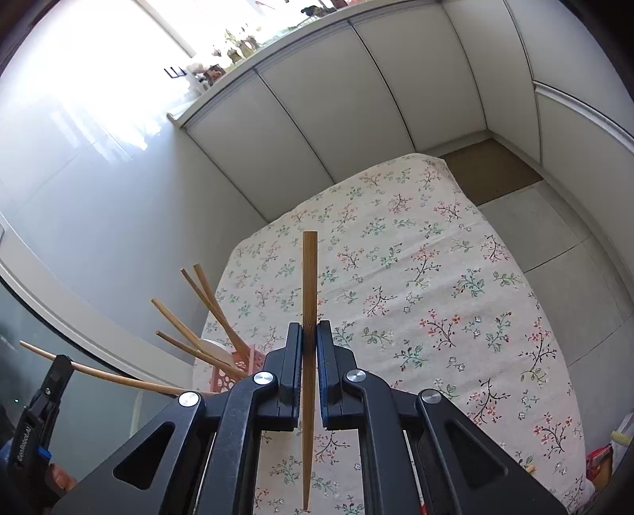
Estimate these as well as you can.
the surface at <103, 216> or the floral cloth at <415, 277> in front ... the floral cloth at <415, 277>
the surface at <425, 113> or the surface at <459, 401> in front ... the surface at <459, 401>
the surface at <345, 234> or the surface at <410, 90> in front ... the surface at <345, 234>
